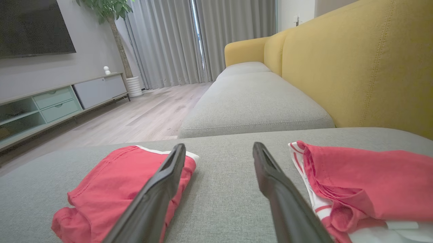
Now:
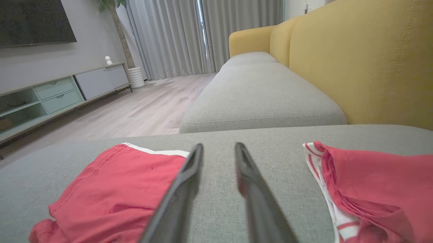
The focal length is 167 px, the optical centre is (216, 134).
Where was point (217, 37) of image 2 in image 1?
[213, 48]
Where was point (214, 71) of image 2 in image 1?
[211, 80]
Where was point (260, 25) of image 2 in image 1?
[254, 36]
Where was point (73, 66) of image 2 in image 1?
[72, 76]
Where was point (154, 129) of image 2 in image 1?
[152, 137]
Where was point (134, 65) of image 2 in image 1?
[132, 75]
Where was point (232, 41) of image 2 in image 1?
[228, 52]
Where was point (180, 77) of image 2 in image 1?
[178, 86]
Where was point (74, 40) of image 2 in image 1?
[73, 51]
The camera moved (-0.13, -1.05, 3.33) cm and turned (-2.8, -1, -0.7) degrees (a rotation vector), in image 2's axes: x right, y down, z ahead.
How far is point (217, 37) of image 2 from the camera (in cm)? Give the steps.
Match in image 1: (213, 48)
Lens distortion: small
Without the rotation = (213, 48) rotated by (2.8, 1, 0.7) degrees = (217, 37)
Shift in x = 217 − 217 = 0 px, too small to triangulate
Estimated depth ≈ 323.2 cm
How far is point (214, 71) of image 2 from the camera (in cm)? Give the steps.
Match in image 1: (211, 80)
Lens distortion: small
Without the rotation = (211, 80) rotated by (2.8, 1, 0.7) degrees = (215, 71)
Shift in x = 215 − 214 = 1 px, too small to triangulate
Estimated depth ≈ 355.2 cm
